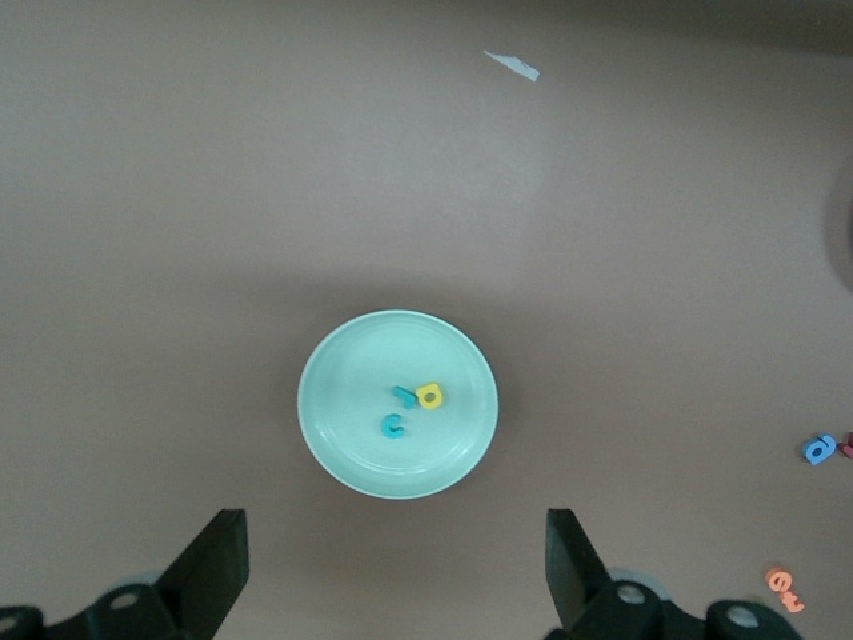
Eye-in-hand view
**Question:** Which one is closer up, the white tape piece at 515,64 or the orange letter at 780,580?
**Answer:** the white tape piece

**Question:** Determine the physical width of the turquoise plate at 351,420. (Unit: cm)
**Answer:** about 19.8 centimetres

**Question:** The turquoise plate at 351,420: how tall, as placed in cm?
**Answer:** about 2.2 centimetres

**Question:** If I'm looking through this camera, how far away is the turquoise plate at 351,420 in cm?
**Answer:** about 53.2 centimetres

